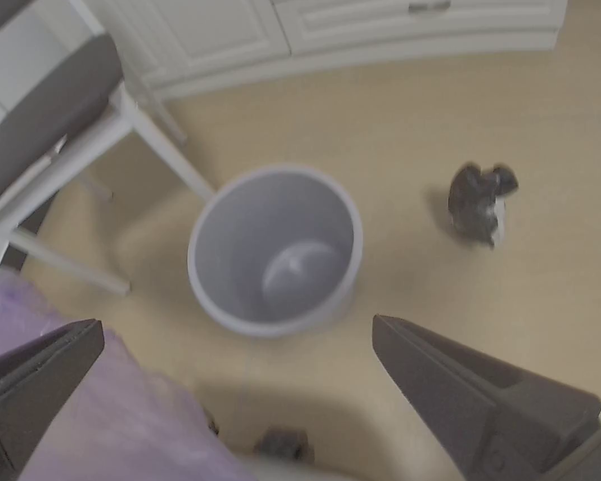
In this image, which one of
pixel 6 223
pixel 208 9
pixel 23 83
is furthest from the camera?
pixel 23 83

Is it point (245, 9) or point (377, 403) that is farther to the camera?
point (245, 9)

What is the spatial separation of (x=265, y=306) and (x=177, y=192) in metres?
0.424

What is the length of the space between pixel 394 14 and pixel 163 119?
70.8 cm

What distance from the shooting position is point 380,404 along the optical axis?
1.552ft

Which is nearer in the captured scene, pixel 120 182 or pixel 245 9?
pixel 245 9

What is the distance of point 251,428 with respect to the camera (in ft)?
1.633

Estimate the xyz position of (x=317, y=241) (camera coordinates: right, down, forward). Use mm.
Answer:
(33, 2, 574)

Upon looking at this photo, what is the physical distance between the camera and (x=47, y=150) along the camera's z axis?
291 mm

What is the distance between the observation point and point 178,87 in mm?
905

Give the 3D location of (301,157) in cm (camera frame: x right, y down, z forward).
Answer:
(0.8, -20.2, 70.6)

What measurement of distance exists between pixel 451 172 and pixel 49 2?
4.173 feet

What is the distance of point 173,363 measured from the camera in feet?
1.891

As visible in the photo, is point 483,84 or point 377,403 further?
point 483,84

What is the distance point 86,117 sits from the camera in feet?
0.977

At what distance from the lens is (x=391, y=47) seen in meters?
0.718

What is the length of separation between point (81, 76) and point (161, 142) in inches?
7.08

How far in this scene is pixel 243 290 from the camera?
0.507 meters

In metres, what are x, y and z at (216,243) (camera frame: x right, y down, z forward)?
(-0.126, 0.006, 0.437)

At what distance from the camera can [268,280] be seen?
59.4cm

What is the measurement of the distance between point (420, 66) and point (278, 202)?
0.620m

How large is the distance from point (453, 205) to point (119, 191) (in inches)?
36.48

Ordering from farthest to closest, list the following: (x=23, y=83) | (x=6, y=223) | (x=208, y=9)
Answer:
(x=23, y=83) > (x=208, y=9) > (x=6, y=223)
